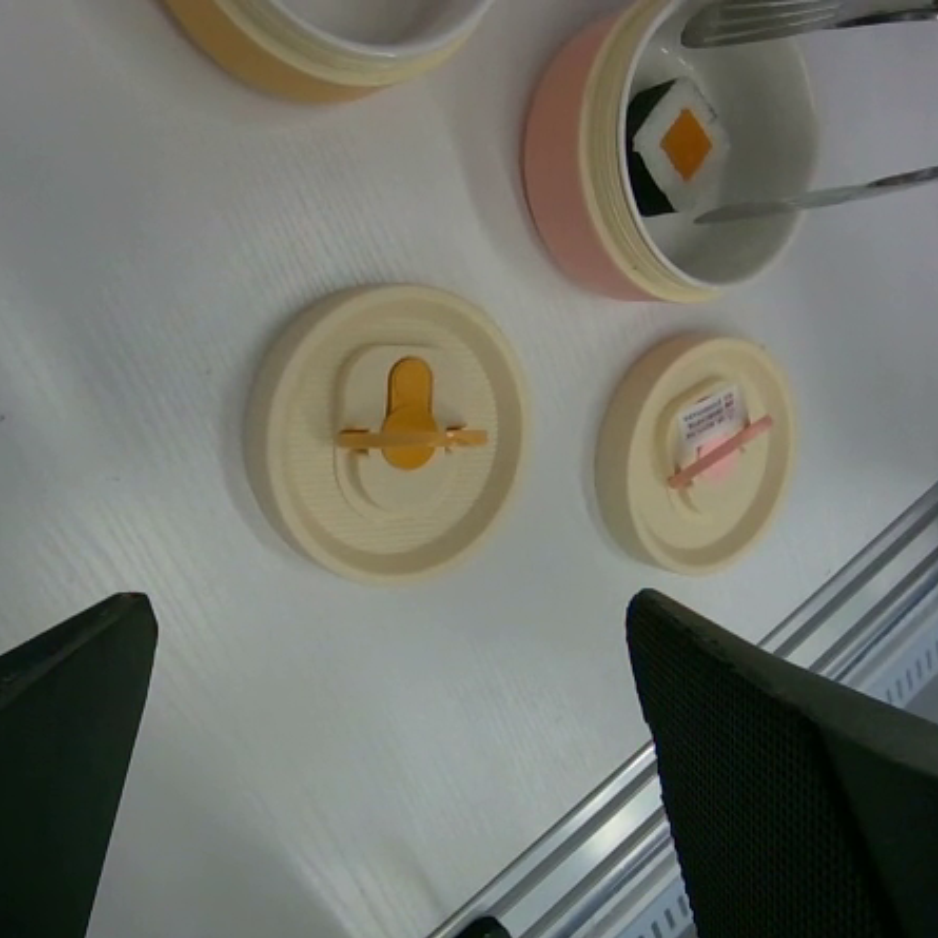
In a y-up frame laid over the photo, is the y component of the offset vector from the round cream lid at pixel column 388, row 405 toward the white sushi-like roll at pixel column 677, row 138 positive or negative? Positive
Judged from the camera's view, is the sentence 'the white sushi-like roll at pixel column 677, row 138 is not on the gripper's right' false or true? False
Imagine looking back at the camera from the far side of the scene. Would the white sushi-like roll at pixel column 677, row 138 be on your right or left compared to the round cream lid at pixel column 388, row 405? Left
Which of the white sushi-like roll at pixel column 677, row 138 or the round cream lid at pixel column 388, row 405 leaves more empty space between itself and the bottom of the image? The white sushi-like roll
